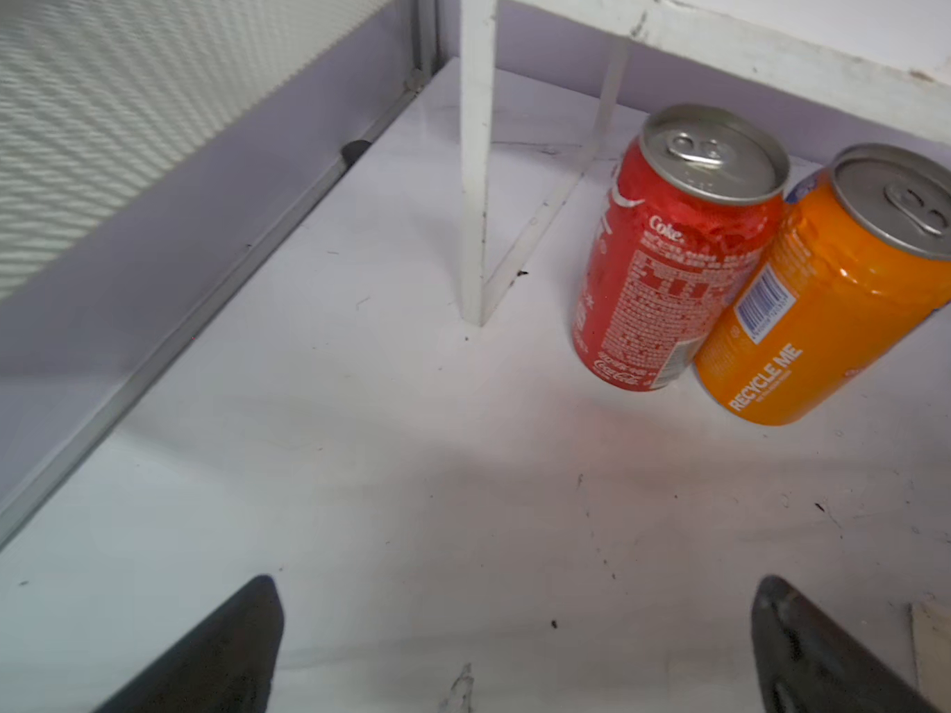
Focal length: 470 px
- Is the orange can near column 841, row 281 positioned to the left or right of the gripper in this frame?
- Right
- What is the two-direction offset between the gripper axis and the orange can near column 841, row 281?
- 0.112 metres right and 0.032 metres up
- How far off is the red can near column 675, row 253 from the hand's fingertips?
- 0.121 metres
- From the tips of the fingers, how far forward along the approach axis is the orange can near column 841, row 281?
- 0.090 metres
